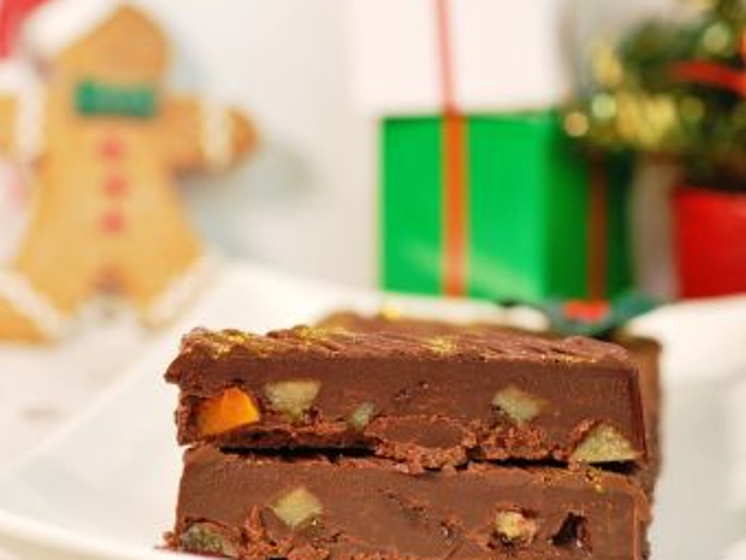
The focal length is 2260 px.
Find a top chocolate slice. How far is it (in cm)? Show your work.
Location: (411, 394)
Edges: (165, 376), (639, 407)
Apparent span = sqrt((639 - 165)^2 + (407 - 376)^2) = 475 px
True span ≈ 7.5 cm
Depth = focal length * true span / apparent span = 2260 * 7.5 / 475 = 35.7 cm
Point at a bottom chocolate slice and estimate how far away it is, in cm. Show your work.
Location: (409, 517)
Edges: (181, 504), (646, 525)
Apparent span = sqrt((646 - 181)^2 + (525 - 504)^2) = 465 px
True span ≈ 7.4 cm
Depth = focal length * true span / apparent span = 2260 * 7.4 / 465 = 36.0 cm
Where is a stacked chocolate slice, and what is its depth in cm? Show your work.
Location: (413, 449)
Edges: (181, 440), (646, 462)
Apparent span = sqrt((646 - 181)^2 + (462 - 440)^2) = 466 px
True span ≈ 7.4 cm
Depth = focal length * true span / apparent span = 2260 * 7.4 / 466 = 35.9 cm
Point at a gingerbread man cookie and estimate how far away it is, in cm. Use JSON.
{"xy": [93, 157], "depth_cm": 53.5}
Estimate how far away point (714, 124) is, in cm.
47.4
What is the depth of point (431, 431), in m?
0.358
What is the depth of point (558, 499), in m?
0.355
